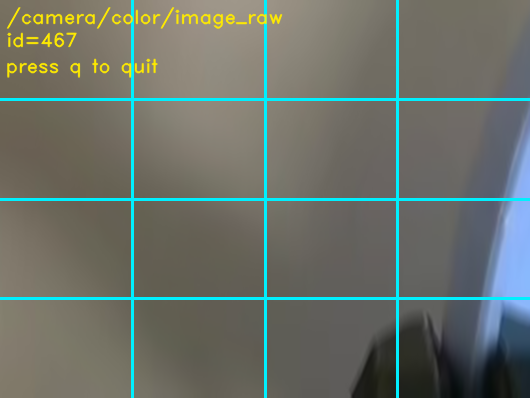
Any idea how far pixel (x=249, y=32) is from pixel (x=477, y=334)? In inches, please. Roughly 4.0 inches
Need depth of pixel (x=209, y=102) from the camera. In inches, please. Roughly 6.0 inches
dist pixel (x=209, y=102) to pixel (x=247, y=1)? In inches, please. Roughly 0.9 inches
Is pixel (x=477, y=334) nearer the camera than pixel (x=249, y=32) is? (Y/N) Y
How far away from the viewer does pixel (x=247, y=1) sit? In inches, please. Roughly 6.2 inches
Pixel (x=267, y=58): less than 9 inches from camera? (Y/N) Y
